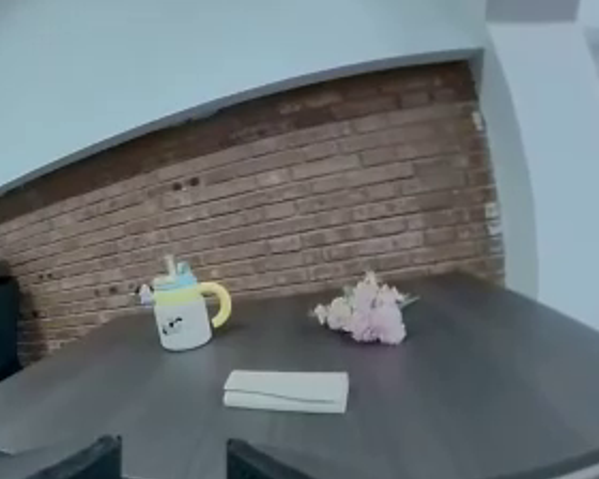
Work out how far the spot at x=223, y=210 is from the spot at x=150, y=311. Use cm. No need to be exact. Approx. 48 centimeters
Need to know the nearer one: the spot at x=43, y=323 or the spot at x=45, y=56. The spot at x=45, y=56
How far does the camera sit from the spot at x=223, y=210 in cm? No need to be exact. Approx. 116 centimeters
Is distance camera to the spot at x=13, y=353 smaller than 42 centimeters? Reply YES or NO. NO
